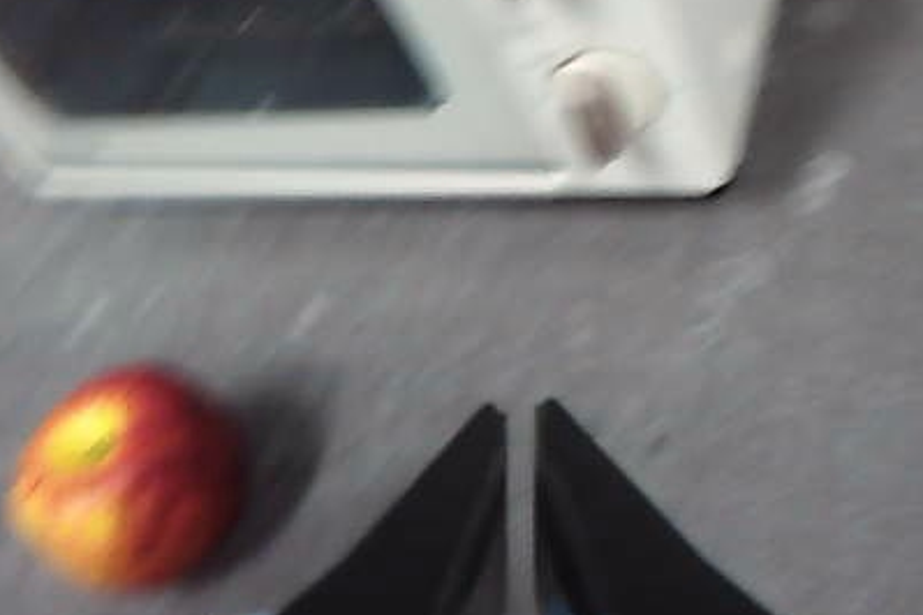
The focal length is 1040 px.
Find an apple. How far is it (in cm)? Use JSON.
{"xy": [126, 477], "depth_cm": 33.8}
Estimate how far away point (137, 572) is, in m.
0.343
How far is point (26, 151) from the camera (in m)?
0.520
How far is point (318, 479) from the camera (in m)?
0.384
